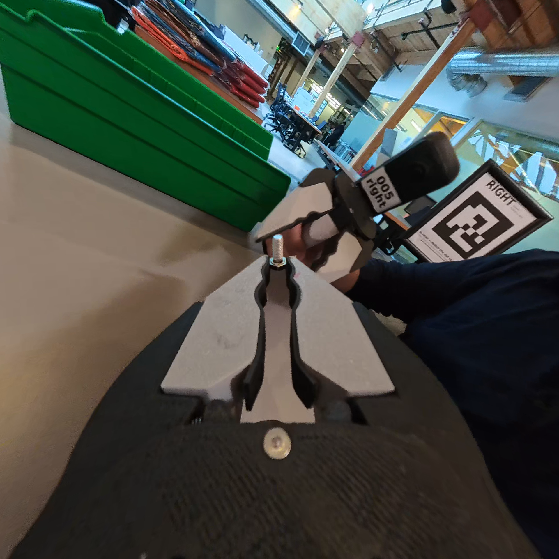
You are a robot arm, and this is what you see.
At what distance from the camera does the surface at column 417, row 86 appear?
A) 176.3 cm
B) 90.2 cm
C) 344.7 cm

C) 344.7 cm

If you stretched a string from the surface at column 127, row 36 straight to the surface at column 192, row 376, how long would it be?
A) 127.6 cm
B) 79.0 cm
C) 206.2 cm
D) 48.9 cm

D) 48.9 cm

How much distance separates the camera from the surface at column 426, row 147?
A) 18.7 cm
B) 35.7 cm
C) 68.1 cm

A) 18.7 cm

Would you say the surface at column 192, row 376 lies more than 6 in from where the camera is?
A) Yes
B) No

B) No

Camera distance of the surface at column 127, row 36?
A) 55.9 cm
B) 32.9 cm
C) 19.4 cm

B) 32.9 cm

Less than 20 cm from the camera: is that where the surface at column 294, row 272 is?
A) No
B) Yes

B) Yes

